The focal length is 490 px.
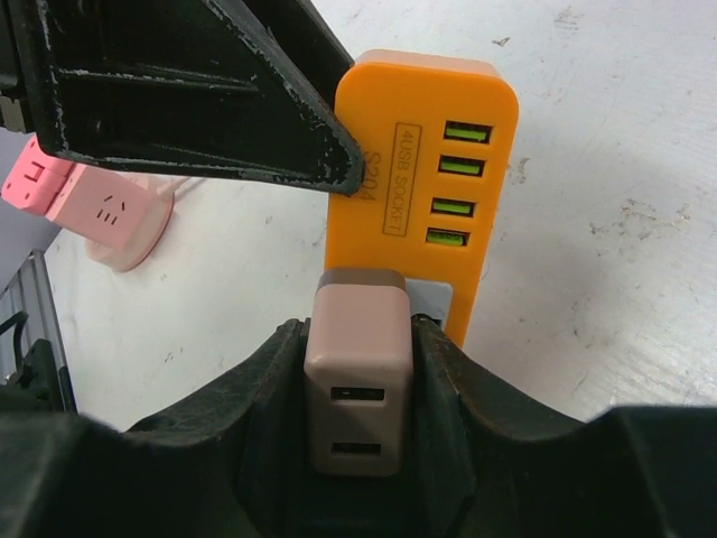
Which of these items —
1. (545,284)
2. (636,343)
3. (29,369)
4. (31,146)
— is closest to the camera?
(636,343)

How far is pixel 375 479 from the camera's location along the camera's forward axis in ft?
0.420

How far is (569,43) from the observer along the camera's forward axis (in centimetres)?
26.2

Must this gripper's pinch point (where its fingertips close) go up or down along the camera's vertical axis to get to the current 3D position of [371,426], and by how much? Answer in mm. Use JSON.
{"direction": "down", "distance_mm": 20}

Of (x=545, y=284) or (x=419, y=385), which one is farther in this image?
(x=545, y=284)

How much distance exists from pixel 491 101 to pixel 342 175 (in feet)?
0.141

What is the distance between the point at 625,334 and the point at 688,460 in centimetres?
18.1

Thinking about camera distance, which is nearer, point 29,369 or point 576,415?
point 576,415

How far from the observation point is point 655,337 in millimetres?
183

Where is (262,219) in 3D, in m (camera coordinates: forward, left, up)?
(0.370, 0.072, 0.038)

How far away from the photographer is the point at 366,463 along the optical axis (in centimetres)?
12.4

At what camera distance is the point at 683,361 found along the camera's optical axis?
6.88 inches

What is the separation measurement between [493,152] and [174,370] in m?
0.309

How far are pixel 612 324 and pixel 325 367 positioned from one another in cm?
13.9

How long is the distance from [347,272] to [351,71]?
0.054 m

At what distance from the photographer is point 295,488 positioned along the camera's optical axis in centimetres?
11.6

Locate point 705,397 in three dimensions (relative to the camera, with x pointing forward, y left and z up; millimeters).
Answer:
(167, -122, -45)

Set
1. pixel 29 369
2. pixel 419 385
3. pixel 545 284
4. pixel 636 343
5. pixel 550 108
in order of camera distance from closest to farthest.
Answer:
1. pixel 419 385
2. pixel 636 343
3. pixel 545 284
4. pixel 550 108
5. pixel 29 369

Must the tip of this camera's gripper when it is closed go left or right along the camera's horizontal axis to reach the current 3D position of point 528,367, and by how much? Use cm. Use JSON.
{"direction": "right", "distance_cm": 7.3}

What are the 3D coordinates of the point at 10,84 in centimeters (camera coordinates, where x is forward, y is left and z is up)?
(12.9, 9.2, 4.9)

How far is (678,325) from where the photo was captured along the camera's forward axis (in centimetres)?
18.0

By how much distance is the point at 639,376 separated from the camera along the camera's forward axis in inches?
7.16

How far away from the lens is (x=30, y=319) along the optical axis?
0.571 meters

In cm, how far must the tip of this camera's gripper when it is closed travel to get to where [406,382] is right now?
3.9

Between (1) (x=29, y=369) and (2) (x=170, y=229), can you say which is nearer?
(2) (x=170, y=229)

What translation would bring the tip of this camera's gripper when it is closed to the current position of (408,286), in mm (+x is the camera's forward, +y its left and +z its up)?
(-1, -15, 13)

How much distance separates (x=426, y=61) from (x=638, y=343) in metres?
0.137
